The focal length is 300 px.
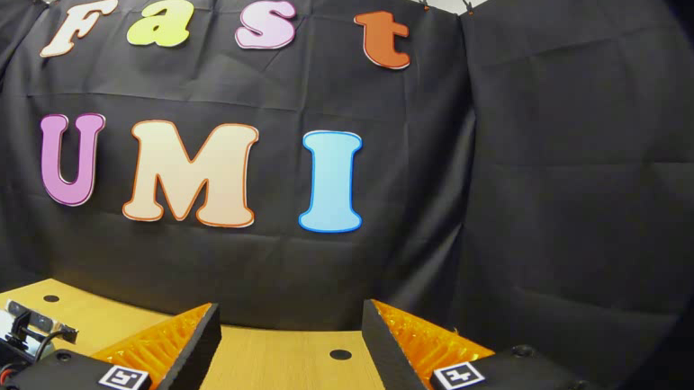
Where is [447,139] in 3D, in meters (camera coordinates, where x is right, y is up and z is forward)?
(0.363, 0.213, 0.963)

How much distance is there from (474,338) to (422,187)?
0.626m

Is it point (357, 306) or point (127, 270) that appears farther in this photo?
point (357, 306)

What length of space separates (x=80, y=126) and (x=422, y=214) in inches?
45.70

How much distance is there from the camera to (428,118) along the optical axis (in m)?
0.935

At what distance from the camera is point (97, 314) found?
0.541 m

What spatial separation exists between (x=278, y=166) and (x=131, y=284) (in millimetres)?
628

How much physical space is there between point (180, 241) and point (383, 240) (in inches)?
23.92

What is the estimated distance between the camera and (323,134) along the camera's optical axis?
0.841 meters

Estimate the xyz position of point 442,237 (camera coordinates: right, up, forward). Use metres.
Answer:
(0.341, -0.171, 0.975)

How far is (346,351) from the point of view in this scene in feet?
2.414

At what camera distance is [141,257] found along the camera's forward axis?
669 mm

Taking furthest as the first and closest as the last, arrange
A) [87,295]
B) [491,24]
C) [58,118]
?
[491,24], [87,295], [58,118]

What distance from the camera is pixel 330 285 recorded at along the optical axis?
0.845 m

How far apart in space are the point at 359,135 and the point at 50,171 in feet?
3.390

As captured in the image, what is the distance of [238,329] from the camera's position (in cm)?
75.3

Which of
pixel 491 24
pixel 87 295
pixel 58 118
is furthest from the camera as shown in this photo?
pixel 491 24

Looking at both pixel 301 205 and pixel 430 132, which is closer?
pixel 301 205

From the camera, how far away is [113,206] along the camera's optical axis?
2.086 ft

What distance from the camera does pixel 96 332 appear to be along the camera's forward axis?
1.508 feet

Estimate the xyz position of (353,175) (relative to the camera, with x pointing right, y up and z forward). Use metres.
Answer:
(0.020, 0.065, 0.866)

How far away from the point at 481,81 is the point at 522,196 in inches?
20.31

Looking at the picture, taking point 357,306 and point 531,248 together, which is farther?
point 357,306
